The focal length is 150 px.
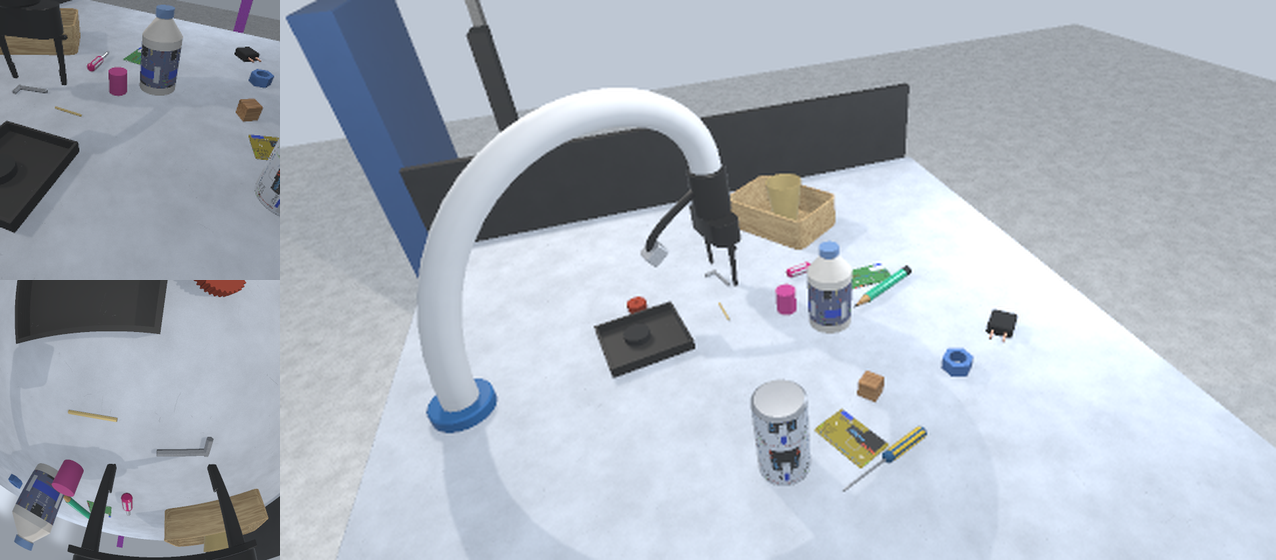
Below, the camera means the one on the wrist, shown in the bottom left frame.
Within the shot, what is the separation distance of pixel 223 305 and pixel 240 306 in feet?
0.047

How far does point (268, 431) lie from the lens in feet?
0.391

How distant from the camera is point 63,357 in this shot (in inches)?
4.16

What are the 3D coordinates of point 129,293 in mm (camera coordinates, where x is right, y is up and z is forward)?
(-9, 83, 72)

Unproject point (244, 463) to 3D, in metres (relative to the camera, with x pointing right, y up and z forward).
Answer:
(0.134, -0.056, 0.151)

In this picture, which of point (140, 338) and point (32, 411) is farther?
point (32, 411)

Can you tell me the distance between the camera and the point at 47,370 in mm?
113

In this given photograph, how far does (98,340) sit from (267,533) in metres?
0.567

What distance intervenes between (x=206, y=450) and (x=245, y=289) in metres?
0.149

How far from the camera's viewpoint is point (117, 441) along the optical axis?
151 mm

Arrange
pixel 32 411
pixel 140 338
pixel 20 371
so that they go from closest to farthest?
pixel 140 338
pixel 20 371
pixel 32 411

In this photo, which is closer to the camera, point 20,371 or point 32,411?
point 20,371

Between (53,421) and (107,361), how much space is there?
95 mm

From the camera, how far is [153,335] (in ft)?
0.296

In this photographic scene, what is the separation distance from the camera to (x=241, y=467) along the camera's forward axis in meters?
0.156

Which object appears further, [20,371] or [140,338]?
[20,371]

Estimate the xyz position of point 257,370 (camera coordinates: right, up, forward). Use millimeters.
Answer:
(95, 42, 89)

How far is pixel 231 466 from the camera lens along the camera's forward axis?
0.157 metres

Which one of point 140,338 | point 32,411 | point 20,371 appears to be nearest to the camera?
point 140,338

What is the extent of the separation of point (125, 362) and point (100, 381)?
0.087ft

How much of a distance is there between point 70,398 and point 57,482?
106 mm

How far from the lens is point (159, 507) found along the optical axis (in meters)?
0.240

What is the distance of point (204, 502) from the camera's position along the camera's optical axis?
0.218 m
